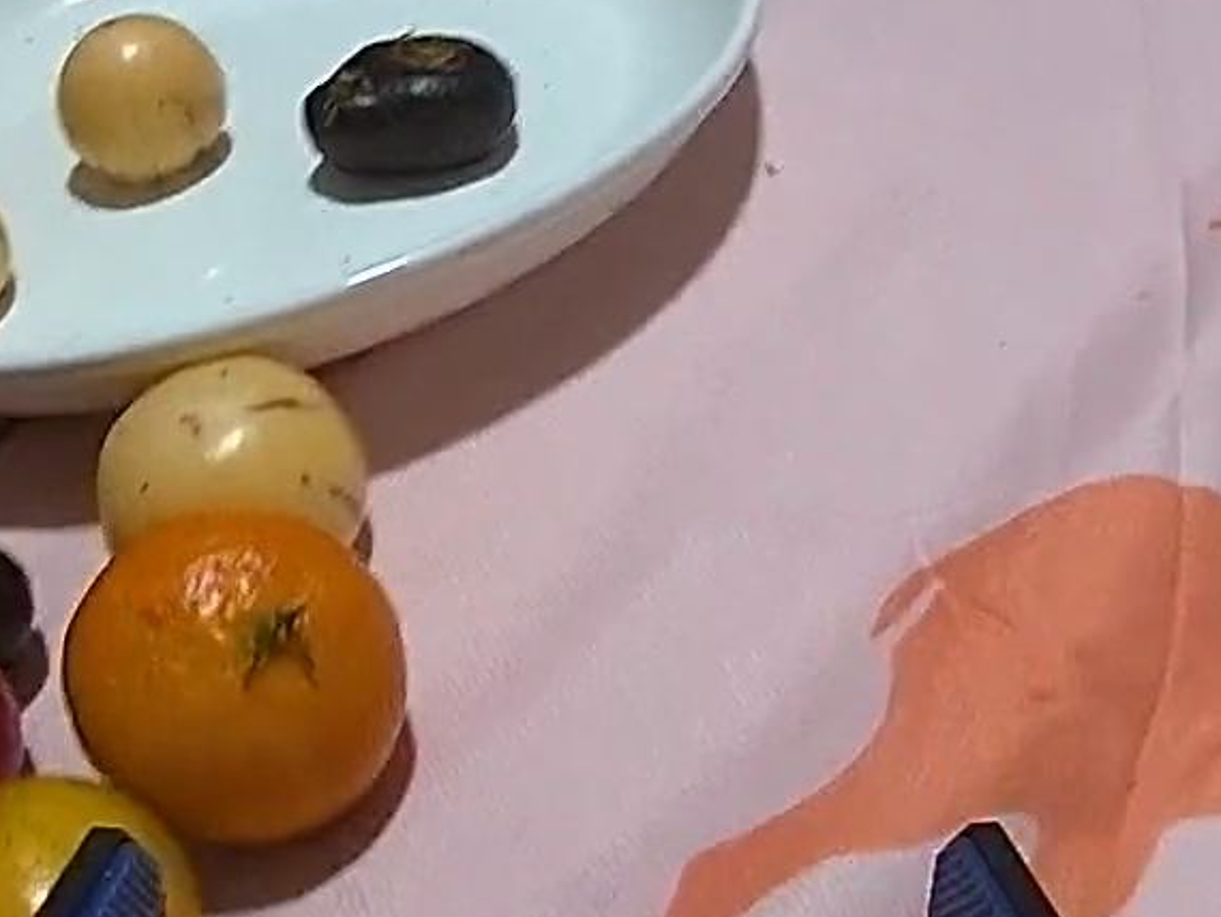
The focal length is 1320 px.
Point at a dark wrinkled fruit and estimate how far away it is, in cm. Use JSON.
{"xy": [418, 106], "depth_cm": 26.7}
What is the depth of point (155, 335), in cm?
20.4
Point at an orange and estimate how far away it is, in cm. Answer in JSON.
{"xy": [228, 667], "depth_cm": 15.6}
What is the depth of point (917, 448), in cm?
21.1
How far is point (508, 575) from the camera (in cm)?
20.6
